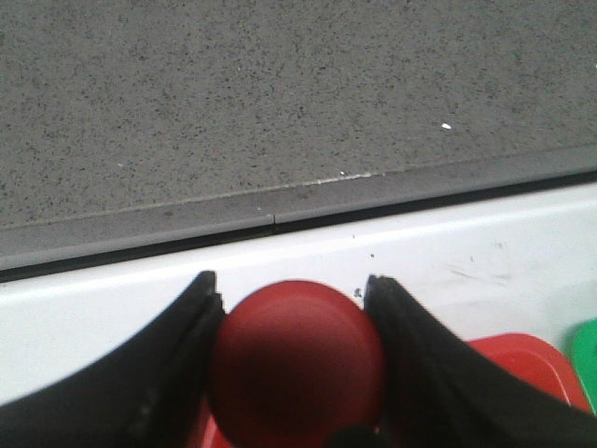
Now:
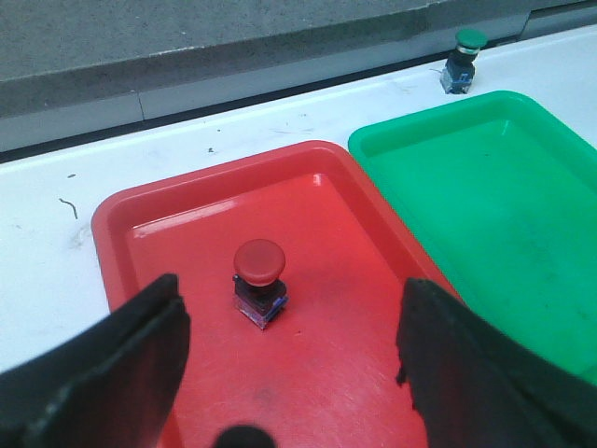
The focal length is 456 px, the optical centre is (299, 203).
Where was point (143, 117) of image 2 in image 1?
[274, 222]
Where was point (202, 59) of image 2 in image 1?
[377, 183]
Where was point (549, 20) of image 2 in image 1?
out of view
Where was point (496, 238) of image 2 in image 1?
out of view
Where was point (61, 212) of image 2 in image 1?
hidden
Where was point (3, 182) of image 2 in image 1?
[91, 308]
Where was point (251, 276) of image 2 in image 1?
out of view
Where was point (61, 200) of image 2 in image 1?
hidden
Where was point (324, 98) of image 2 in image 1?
[530, 214]
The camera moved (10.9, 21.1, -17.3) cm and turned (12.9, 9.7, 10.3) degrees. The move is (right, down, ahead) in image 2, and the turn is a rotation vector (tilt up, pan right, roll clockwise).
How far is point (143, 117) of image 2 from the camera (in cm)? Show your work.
Same point in image 1: (274, 222)
Lens distortion: small
Without the rotation = (274, 222) rotated by (-12.9, -9.7, -10.3) degrees = (206, 341)
Shift in y = 341 - 117 = 224 px
Pixels from centre = 341 - 203 = 138 px
Depth = (focal length * move down - pixels from centre * move ahead) / shift = (456 * 21.1 - 138 * (-17.3)) / 224 = (9621.6 - (-2387.4)) / 224 = 12009 / 224 = 53.6 cm
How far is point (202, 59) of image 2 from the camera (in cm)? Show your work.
Same point in image 1: (377, 183)
Lens distortion: small
Without the rotation = (377, 183) rotated by (-12.9, -9.7, -10.3) degrees = (304, 279)
Shift in y = 279 - 59 = 220 px
Pixels from centre = 279 - 203 = 76 px
Depth = (focal length * move down - pixels from centre * move ahead) / shift = (456 * 21.1 - 76 * (-17.3)) / 220 = (9621.6 - (-1314.8)) / 220 = 10936.4 / 220 = 49.7 cm
